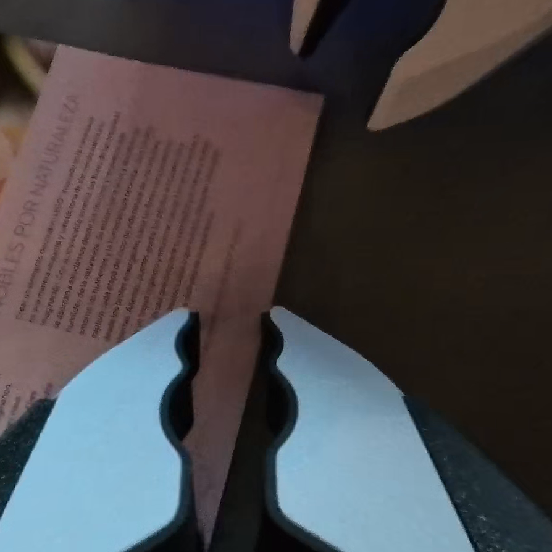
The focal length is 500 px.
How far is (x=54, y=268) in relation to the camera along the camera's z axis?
147mm

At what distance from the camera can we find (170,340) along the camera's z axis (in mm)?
109

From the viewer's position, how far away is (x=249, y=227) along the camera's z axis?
0.512ft

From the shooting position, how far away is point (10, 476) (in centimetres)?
7.2

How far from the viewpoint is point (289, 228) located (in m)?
0.157

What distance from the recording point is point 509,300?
0.153 meters

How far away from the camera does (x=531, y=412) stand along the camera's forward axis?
0.463 ft

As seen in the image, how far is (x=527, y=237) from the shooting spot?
0.161m

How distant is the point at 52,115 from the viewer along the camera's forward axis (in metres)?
0.166

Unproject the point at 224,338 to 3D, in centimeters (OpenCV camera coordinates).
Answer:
(-1.6, 1.9, 14.3)
